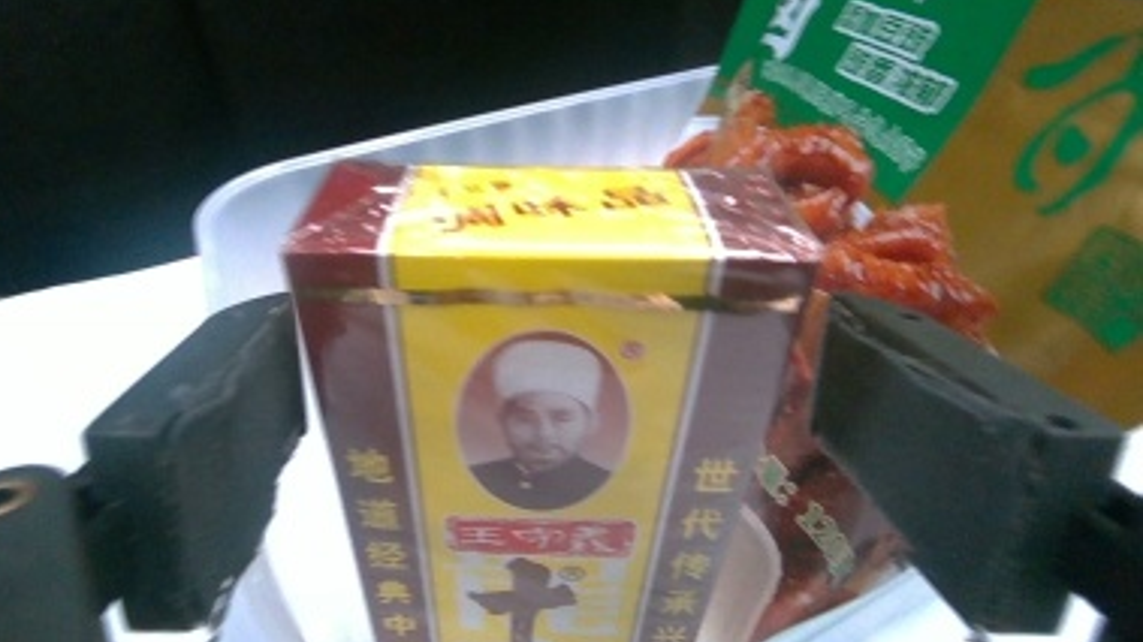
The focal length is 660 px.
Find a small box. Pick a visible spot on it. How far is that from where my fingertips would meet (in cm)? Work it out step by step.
Where the fingertips would meet: pixel (554, 329), depth ≈ 11.2 cm
Small box: pixel (550, 308), depth ≈ 7.5 cm
Forward = object depth - fingertip depth = 7.5 - 11.2 = -3.7 cm
Right of the fingertips ≈ -0.3 cm
Down from the fingertips ≈ -0.5 cm
Straight-line distance = √(forward² + right² + down²) = √((-3.7)² + (-0.3)² + (-0.5)²) = 3.7 cm
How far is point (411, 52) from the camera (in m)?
1.080
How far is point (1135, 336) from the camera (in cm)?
8.8
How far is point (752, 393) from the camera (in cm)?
8.1
